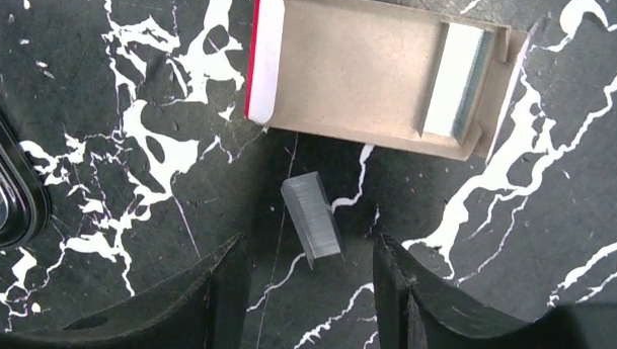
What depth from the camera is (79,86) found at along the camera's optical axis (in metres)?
0.147

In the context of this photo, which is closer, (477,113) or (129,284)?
(477,113)

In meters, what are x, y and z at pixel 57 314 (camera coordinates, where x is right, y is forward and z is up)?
(-0.105, 0.186, -0.058)

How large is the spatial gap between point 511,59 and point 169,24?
0.101 meters

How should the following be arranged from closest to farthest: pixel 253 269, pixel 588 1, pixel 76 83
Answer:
pixel 588 1
pixel 76 83
pixel 253 269

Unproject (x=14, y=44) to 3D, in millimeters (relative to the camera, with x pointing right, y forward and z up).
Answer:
(-92, 144, 41)

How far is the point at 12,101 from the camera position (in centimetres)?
15.2

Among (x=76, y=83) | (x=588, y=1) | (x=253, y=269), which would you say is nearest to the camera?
(x=588, y=1)

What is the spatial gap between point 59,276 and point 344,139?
0.418 feet

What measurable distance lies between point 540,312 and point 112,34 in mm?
178

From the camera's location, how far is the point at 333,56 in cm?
13.0

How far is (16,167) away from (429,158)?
0.139 metres

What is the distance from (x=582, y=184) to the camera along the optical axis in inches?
5.54

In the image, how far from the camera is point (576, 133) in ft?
0.441

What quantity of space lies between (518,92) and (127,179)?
13.4 centimetres

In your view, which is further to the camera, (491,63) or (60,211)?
(60,211)

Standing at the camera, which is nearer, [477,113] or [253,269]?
[477,113]

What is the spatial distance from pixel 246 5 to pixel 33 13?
0.217 feet

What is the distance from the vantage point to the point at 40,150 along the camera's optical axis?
158 millimetres

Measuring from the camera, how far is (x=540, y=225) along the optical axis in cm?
14.8

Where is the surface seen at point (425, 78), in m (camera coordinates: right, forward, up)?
(0.035, 0.131, 0.029)

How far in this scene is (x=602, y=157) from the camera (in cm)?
13.7

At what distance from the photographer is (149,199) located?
0.160 meters
